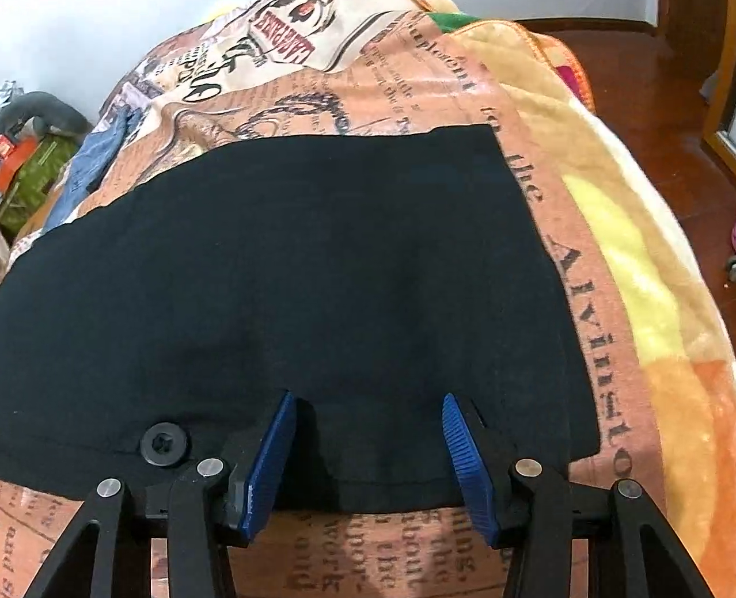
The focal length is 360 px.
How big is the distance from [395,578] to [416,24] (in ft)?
1.27

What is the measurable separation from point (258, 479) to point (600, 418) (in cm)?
11.9

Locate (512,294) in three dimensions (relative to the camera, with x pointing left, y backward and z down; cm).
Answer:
(-5.7, -13.4, -0.2)

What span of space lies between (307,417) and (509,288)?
0.09 metres

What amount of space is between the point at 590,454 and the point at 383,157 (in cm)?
16.7

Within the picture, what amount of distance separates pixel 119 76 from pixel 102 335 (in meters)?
1.76

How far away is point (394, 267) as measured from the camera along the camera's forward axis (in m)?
0.14

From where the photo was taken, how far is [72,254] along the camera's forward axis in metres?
0.18

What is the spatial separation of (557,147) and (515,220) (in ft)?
0.23

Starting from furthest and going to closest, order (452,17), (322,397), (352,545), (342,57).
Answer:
1. (342,57)
2. (452,17)
3. (322,397)
4. (352,545)

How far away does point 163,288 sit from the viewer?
14.4 cm

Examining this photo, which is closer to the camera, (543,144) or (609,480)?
(609,480)

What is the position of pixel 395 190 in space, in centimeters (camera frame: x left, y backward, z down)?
(-1.3, -16.4, -5.2)

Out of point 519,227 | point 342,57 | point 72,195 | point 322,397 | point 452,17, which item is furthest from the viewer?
point 72,195

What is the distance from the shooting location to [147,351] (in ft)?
0.41

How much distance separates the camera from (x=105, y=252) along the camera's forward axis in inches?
6.65

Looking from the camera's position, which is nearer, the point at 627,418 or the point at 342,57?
the point at 627,418

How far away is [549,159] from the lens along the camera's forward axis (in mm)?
172

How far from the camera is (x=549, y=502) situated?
0.195ft

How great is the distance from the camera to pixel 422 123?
204mm

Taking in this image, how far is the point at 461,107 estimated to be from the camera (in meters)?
0.20

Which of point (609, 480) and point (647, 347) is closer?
point (609, 480)

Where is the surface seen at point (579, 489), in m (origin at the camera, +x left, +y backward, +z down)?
(-0.051, -0.066, 0.045)
